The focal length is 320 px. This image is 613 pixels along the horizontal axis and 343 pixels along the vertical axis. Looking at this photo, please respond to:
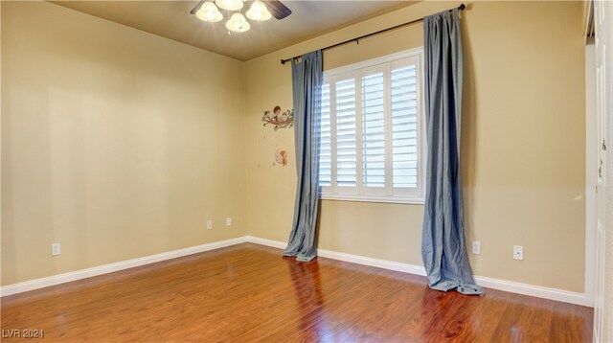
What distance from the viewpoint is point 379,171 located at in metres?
3.63

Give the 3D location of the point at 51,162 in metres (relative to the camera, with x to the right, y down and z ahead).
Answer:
(-2.61, -0.09, 3.23)

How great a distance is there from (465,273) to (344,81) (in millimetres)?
2507

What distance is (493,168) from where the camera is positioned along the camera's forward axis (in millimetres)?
2920

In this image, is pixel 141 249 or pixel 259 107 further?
pixel 259 107

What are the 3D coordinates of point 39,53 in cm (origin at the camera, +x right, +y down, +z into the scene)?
(-268, -119, 318)

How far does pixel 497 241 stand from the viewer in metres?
2.91

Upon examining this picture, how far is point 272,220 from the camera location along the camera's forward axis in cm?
480

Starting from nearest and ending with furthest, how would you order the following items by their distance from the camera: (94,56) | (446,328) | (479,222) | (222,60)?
(446,328), (479,222), (94,56), (222,60)

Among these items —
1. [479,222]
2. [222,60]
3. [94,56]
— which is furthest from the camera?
[222,60]

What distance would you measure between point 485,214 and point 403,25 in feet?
6.99

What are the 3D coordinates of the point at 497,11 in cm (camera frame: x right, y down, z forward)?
(175, -147, 289)

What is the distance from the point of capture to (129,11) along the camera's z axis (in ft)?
11.3

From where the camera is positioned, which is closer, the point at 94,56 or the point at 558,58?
the point at 558,58

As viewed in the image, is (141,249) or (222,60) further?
(222,60)

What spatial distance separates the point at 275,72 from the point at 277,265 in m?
2.77

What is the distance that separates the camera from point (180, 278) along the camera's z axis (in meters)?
3.39

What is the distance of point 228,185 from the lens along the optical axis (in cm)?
488

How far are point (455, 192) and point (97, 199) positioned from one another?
3.80 metres

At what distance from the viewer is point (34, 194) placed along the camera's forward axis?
312 centimetres

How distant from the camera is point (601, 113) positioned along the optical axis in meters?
1.57

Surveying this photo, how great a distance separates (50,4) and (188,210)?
2.70 m

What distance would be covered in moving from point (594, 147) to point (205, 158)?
14.0 feet
